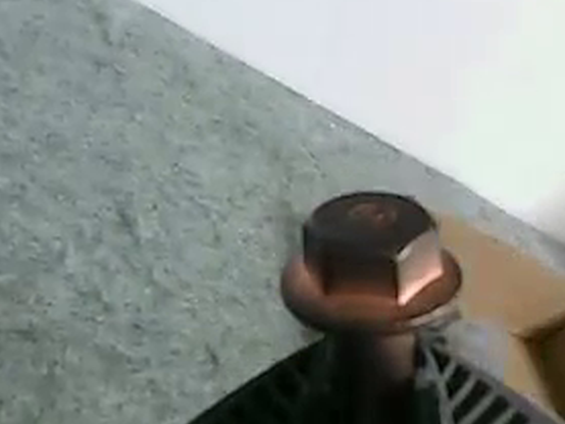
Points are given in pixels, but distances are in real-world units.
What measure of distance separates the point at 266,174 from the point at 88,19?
10.1 cm

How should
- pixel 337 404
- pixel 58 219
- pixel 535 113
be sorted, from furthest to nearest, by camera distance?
pixel 535 113, pixel 58 219, pixel 337 404

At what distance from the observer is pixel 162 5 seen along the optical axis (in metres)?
0.464

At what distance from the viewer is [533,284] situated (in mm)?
439

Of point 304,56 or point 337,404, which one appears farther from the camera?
point 304,56

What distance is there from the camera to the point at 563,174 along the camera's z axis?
59.5 cm

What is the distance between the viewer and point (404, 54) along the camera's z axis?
20.06 inches

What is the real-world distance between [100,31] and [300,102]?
125mm

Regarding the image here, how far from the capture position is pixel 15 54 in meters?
0.365

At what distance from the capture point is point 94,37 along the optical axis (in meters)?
0.409

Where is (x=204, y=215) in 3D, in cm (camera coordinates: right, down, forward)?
(-3.0, 0.1, 37.0)

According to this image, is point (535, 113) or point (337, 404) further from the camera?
point (535, 113)

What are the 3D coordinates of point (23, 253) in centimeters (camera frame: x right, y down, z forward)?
(-7.8, 1.3, 29.4)

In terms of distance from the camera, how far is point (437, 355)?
116mm

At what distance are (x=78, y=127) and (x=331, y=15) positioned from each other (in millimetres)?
178

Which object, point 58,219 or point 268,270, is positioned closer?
point 58,219

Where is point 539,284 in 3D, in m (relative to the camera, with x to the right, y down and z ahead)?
(0.126, 0.036, 0.440)

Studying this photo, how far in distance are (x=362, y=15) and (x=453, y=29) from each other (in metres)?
0.056

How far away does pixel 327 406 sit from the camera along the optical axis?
11.5cm

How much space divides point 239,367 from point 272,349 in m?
0.021

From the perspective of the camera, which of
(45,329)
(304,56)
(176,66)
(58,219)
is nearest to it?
(45,329)

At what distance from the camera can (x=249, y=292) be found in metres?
0.354

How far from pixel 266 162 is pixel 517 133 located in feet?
0.673
